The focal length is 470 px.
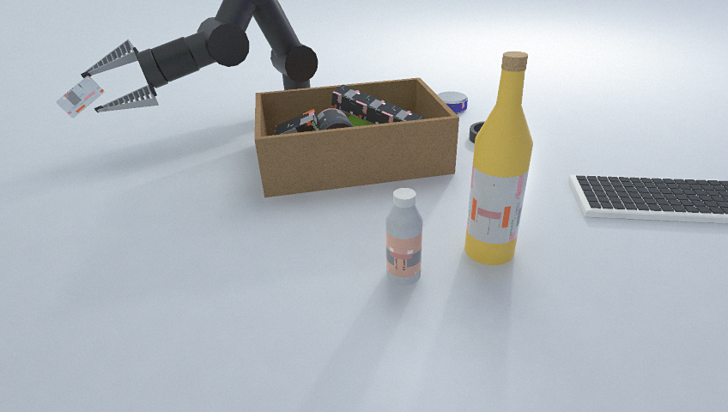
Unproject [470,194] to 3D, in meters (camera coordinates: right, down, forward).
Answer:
(0.155, -0.017, 0.678)

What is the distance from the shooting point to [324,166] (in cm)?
88.4

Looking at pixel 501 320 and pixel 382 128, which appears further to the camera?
pixel 382 128

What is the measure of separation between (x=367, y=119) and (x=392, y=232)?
0.422 m

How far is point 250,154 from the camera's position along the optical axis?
1.055 m

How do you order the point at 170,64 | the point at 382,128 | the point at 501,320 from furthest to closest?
the point at 170,64, the point at 382,128, the point at 501,320

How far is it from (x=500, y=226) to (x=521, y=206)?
0.042 metres

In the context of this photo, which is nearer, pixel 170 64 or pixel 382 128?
pixel 382 128

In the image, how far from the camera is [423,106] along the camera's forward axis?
106.2 cm

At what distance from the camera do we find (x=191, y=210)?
0.864m

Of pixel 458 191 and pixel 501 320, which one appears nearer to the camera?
pixel 501 320

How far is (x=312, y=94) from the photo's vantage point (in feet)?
3.485

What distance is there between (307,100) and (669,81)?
3.511 ft

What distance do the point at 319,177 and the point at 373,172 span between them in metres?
0.105

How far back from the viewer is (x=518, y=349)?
56.9 cm

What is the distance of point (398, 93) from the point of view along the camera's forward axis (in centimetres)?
110.0

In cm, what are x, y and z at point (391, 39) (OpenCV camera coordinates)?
(11.1, -68.3, 193.0)

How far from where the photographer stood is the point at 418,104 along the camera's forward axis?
3.613ft

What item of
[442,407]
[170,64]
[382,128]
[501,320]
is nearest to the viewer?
[442,407]

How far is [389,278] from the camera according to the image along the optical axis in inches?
26.83

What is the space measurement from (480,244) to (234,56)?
2.206 feet

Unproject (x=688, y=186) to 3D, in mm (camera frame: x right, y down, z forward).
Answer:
(581, -35, 841)

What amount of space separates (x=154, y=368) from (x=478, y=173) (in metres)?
0.480
